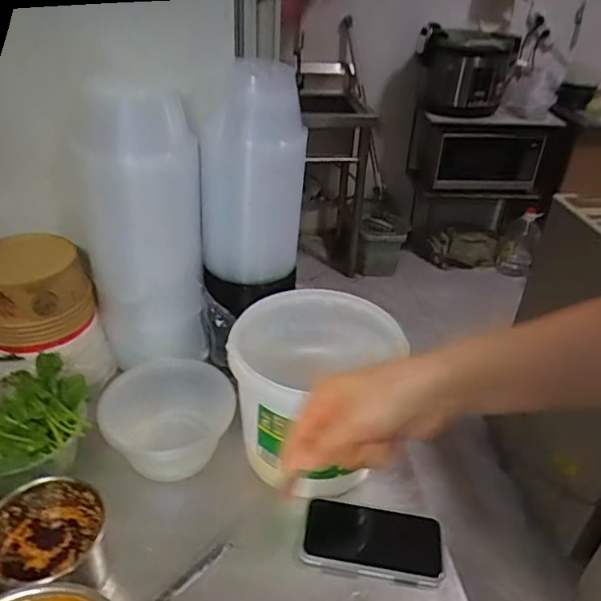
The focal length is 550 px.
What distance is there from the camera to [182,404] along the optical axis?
787 millimetres

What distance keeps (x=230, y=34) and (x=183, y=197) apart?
0.26 metres

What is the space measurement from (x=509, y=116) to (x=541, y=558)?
1.87m

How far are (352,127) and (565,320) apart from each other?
8.360ft

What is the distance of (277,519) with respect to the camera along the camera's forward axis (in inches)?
27.16

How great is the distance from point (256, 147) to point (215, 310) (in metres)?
0.26

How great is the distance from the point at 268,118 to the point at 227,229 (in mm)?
174

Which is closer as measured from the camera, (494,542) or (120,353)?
(120,353)

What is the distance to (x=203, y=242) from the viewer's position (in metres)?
0.83

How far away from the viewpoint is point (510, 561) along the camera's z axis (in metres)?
1.57

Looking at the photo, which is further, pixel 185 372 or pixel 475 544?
pixel 475 544

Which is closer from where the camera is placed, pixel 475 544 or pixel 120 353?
pixel 120 353

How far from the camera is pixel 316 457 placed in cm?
38.6

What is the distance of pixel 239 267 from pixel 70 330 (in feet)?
0.88

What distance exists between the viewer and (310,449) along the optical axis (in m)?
0.39

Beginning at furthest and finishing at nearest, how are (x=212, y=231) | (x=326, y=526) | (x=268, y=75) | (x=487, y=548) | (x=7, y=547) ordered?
(x=487, y=548) > (x=212, y=231) > (x=268, y=75) > (x=326, y=526) > (x=7, y=547)

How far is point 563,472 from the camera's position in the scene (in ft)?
4.82

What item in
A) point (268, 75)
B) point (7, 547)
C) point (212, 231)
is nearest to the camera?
point (7, 547)

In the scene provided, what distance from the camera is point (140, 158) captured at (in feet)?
2.40

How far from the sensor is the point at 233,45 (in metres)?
0.81

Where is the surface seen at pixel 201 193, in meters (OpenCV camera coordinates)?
(-0.145, -0.156, 0.798)

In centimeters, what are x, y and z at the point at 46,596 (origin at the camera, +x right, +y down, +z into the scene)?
(-22.5, 26.2, 48.3)

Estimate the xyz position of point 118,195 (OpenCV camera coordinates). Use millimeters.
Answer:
(-250, -144, 753)
